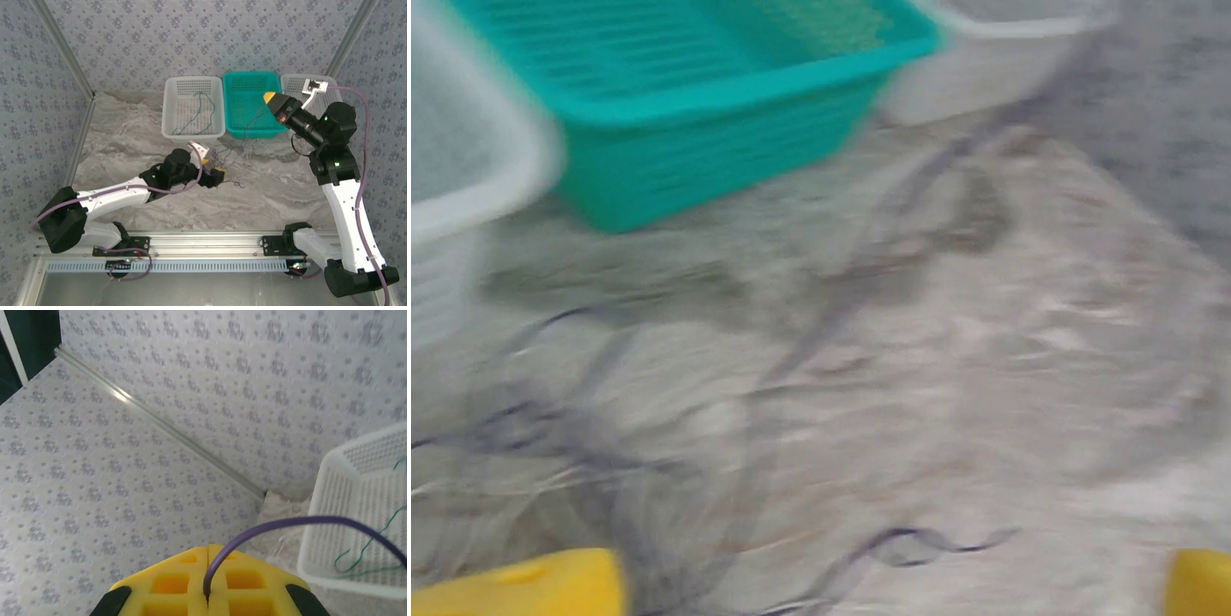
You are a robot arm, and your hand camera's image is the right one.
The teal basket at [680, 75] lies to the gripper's left.
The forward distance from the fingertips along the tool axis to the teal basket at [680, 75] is 39.3 cm.
